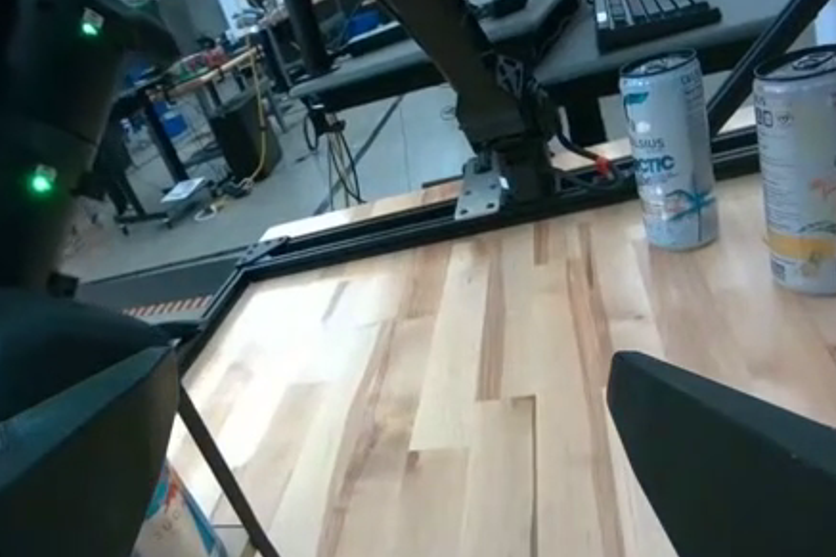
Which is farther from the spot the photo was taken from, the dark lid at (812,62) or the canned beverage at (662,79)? canned beverage
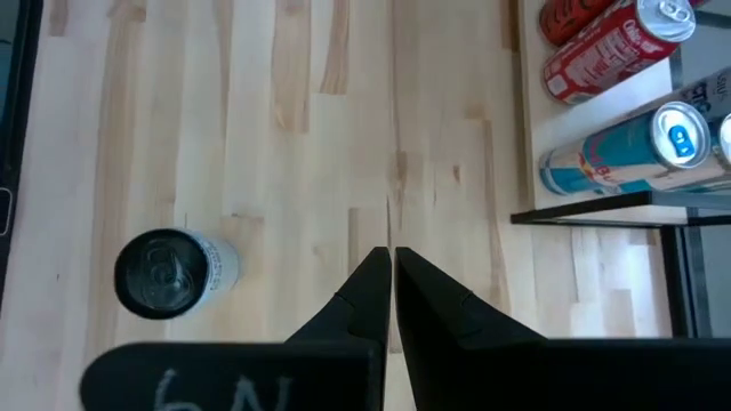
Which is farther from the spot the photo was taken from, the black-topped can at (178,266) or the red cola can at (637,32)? red cola can
